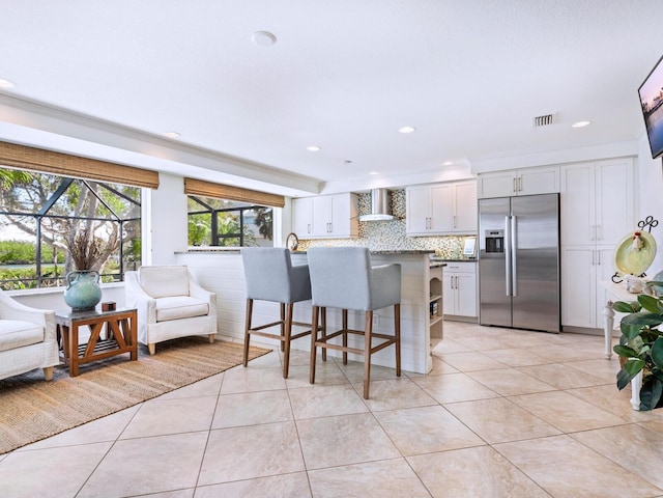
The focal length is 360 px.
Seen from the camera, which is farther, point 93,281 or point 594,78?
point 93,281

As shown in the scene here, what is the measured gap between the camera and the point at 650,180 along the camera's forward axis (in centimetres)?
346

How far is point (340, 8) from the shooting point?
175 cm

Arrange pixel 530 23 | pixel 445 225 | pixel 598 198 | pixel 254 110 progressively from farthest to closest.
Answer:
pixel 445 225 > pixel 598 198 > pixel 254 110 > pixel 530 23

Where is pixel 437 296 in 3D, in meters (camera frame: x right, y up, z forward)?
(0.97, -0.43, 3.25)

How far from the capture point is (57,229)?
3787 mm

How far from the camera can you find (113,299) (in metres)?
4.16

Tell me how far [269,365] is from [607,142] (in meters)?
4.32

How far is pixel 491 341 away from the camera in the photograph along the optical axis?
3887mm

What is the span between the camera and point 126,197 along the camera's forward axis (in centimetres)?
438

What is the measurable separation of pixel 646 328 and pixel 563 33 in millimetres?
1606

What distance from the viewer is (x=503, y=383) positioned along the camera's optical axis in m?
2.67

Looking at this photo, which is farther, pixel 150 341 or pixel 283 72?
pixel 150 341

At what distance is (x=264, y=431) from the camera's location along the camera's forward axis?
1.99 meters

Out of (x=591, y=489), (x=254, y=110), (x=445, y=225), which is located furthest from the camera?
(x=445, y=225)

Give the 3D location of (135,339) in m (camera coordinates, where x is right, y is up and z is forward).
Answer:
(-1.81, -0.83, 3.29)

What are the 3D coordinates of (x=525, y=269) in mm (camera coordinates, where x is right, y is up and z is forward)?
(2410, -251, 4438)

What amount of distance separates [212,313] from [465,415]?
8.84 ft

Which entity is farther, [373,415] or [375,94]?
[375,94]

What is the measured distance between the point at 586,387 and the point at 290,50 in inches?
120

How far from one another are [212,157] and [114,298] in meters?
2.02

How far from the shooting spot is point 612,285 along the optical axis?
2.91 meters

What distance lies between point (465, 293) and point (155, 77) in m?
4.34
